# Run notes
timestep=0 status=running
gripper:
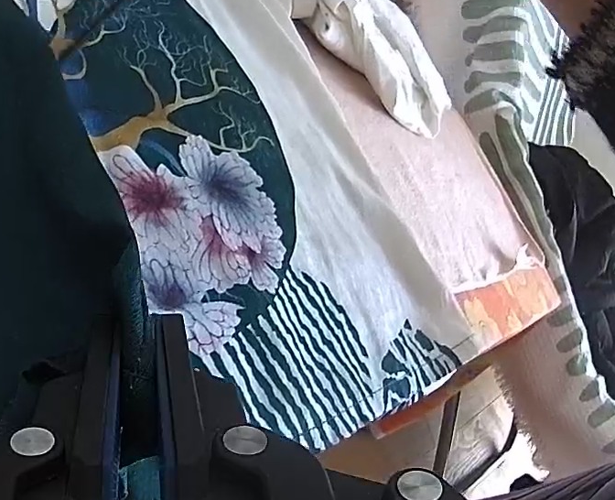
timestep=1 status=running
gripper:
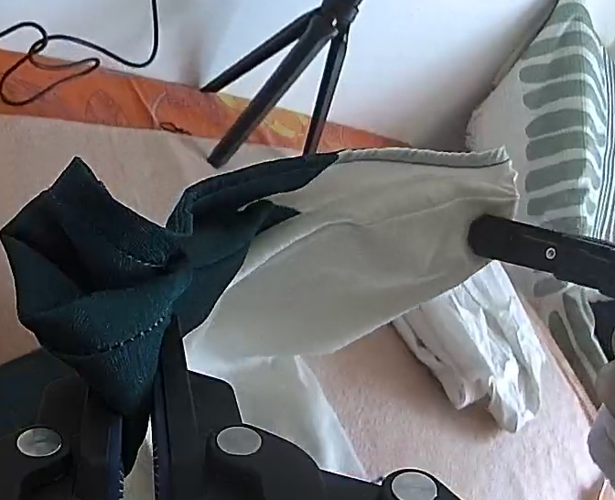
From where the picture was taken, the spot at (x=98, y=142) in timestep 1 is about 381 millimetres away.
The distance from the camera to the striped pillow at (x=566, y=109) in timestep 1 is 846 millimetres.
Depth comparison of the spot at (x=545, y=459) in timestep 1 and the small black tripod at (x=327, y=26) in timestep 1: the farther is the spot at (x=545, y=459) in timestep 1.
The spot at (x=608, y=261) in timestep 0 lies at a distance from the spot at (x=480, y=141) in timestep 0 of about 308 millimetres.
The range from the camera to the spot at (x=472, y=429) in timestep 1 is 462 millimetres.
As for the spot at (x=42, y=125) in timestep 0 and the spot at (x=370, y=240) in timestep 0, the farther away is the spot at (x=370, y=240) in timestep 0.
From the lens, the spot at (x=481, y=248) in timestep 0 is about 496 millimetres away.
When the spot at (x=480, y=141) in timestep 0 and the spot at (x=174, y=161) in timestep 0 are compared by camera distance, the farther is the spot at (x=480, y=141) in timestep 0.
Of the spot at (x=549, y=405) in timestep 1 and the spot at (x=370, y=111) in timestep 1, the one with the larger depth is the spot at (x=370, y=111) in timestep 1.
